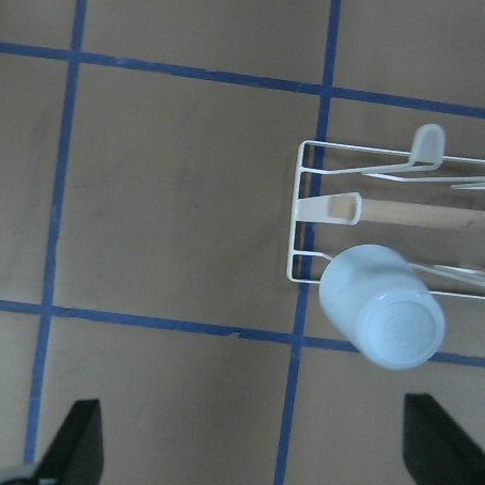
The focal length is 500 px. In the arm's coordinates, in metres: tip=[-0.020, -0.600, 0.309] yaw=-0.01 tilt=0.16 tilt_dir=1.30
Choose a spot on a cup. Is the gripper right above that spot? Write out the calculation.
Cup: pixel (375, 298)
Where the gripper would land: (214, 304)
Offset right in the picture ≈ 0.099 m
Offset up in the picture ≈ 0.017 m
Picture right, in the arm's axes = (cos(yaw), sin(yaw)) = (cos(-0.01), sin(-0.01)) = (1.000, -0.010)
Picture up, in the arm's axes = (-sin(yaw), cos(yaw)) = (0.010, 1.000)
Move = offset right × picture right + offset up × picture up = 0.099 × (1.000, -0.010) + 0.017 × (0.010, 1.000) = (0.099, 0.016) m
New position = tip + move = (-0.020, -0.600) + (0.099, 0.016) = (0.079, -0.584) m
Length of the move = √(0.099² + 0.016²) = 0.100 m
Lined up (within 0.02 m)? 0.100 ≥ 0.02, so no
